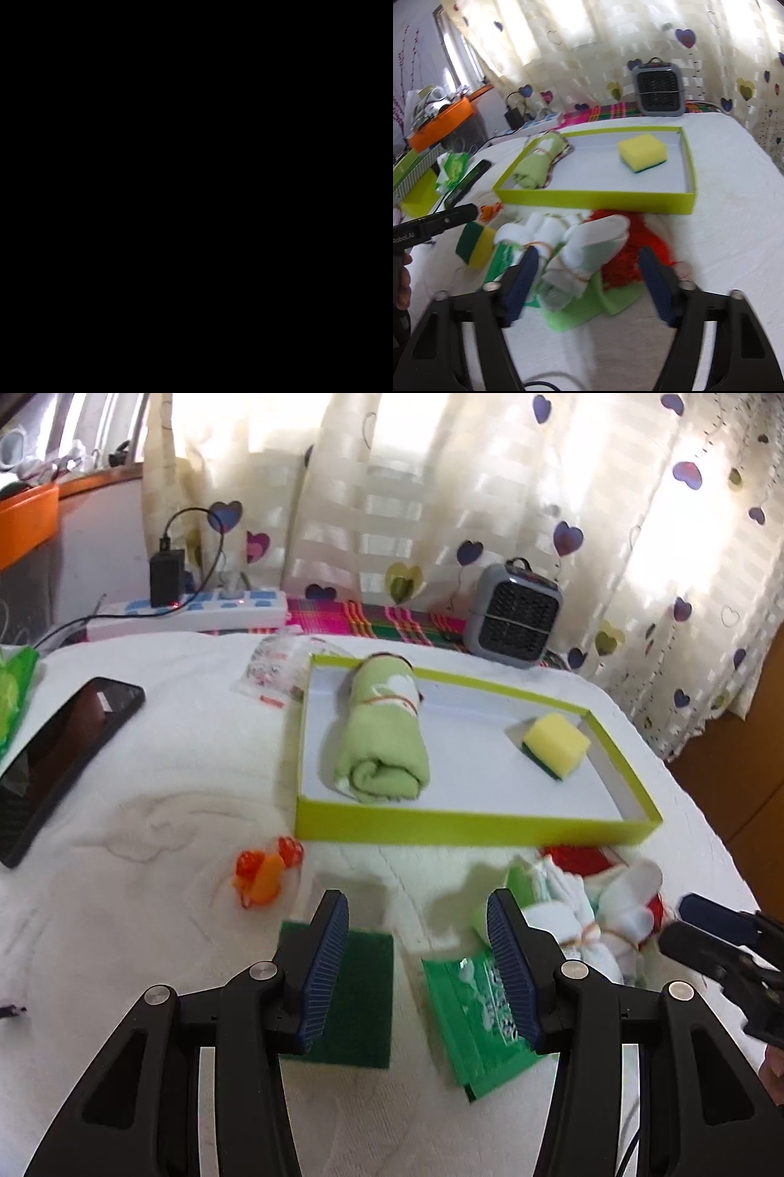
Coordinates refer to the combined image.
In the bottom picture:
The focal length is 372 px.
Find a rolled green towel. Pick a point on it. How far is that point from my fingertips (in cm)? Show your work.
Where the fingertips would meet: at (415, 900), depth ~ 13.1 cm
Rolled green towel: at (380, 730), depth ~ 20.7 cm
Ahead = object depth - fingertip depth = 20.7 - 13.1 = 7.6 cm
Right of the fingertips ~ -1.9 cm
Down from the fingertips ~ -7.6 cm
Distance = sqrt(ahead**2 + right**2 + down**2) = sqrt(7.6**2 + (-1.9)**2 + (-7.6)**2) = 10.9 cm
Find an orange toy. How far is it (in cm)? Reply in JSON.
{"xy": [262, 868], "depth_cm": 16.2}
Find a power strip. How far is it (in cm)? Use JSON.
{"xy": [194, 611], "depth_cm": 32.2}
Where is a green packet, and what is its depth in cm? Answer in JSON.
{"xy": [477, 1021], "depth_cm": 14.6}
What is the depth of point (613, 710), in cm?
46.4
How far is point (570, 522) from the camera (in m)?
0.437
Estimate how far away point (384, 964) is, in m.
0.133
